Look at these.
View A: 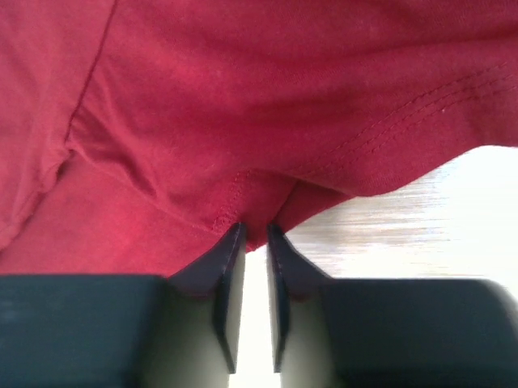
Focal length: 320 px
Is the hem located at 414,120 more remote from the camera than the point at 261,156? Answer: No.
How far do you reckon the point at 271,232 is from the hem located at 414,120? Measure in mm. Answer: 67 millimetres.
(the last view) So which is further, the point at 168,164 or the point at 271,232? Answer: The point at 168,164.
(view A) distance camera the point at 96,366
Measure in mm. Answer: 30 millimetres.
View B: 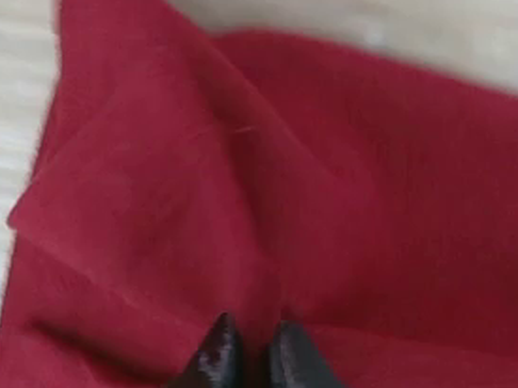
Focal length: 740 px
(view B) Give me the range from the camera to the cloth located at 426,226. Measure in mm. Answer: 195 millimetres.
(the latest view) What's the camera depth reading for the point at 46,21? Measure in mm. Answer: 212 millimetres.
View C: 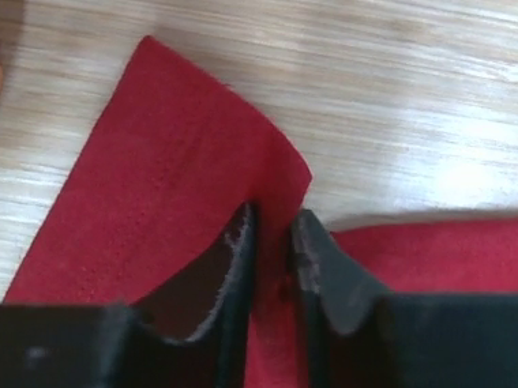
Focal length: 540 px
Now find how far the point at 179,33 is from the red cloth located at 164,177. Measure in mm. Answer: 39 millimetres.
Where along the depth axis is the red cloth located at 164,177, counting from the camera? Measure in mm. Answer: 149 millimetres.
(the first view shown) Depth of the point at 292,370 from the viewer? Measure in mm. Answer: 68 millimetres.
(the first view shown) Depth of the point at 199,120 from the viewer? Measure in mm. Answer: 143 millimetres.
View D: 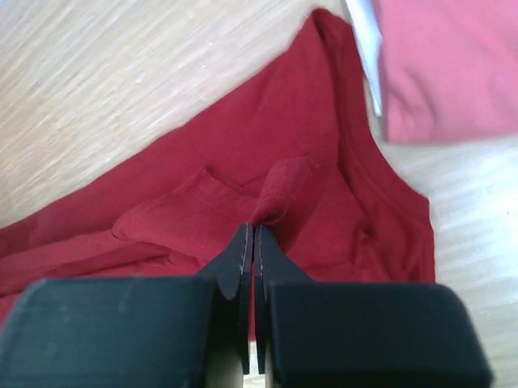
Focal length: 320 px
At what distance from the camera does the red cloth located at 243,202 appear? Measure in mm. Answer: 307 millimetres.
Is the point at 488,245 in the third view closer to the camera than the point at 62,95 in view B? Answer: Yes.
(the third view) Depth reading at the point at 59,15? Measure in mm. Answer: 138 millimetres.
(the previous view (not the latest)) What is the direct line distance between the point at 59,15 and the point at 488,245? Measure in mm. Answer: 134 millimetres.
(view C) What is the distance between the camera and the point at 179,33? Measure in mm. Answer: 139 millimetres.
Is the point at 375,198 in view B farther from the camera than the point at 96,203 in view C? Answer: Yes.
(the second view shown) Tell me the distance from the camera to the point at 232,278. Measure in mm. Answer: 190 millimetres.
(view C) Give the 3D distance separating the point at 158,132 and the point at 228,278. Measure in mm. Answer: 63 millimetres.
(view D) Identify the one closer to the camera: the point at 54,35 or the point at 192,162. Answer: The point at 192,162.
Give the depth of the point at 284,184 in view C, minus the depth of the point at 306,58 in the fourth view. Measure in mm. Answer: -125 millimetres.
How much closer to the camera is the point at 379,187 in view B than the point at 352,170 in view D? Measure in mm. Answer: 70 millimetres.
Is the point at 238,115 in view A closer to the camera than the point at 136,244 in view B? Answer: Yes.
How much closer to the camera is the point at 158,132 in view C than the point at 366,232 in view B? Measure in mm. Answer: 50 millimetres.
